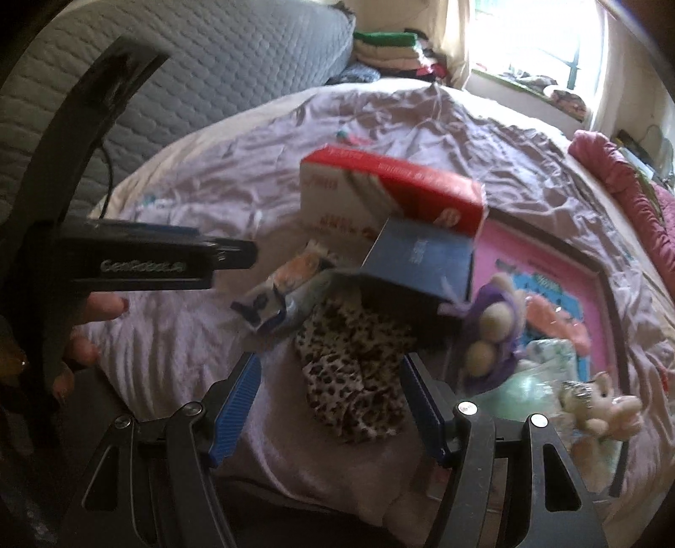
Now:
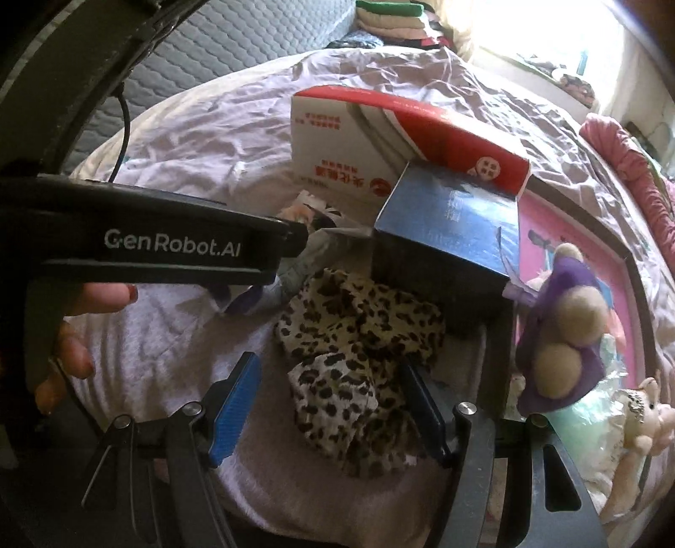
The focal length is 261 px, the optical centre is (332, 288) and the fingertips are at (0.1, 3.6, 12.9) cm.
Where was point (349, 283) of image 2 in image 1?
[344, 309]
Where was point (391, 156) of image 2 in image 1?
[377, 210]
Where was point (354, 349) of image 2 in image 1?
[347, 352]
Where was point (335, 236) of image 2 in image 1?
[335, 275]
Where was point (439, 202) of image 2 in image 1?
[408, 248]
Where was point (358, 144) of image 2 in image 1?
[351, 201]
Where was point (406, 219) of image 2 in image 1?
[383, 262]
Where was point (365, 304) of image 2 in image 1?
[355, 323]
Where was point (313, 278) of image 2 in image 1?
[320, 306]
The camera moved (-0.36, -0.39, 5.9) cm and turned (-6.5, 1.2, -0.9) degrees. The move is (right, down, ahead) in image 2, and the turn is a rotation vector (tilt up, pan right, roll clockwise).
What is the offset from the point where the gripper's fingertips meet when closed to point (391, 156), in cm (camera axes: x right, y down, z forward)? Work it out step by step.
Same point in image 1: (377, 210)
Lens distortion: too large to triangulate
Depth ≈ 15.8 cm
Right of the camera ≈ 4.0 cm
Down from the camera ≈ -9.0 cm
From the fingertips = (right, down, depth) − fingertips = (4.0, -9.0, 15.8) − (0.1, 3.6, 12.9) = (3.9, -12.6, 2.9) cm
Would closing now pinch that exact spot? no
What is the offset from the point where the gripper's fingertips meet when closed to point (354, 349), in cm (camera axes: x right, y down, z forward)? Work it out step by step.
Same point in image 1: (347, 352)
Lens distortion: too large to triangulate
Depth ≈ 11.6 cm
Right of the camera = (x − centre x) × depth ÷ focal length = (354 − 332) × 11.6 ÷ 261 = 1.0 cm
Down from the camera = (y − centre y) × depth ÷ focal length = (349 − 288) × 11.6 ÷ 261 = 2.7 cm
From the fingertips = (right, down, depth) − fingertips = (1.0, 2.7, 11.6) − (0.1, 3.6, 12.9) = (0.9, -0.9, -1.3) cm
Would closing now pinch that exact spot? maybe
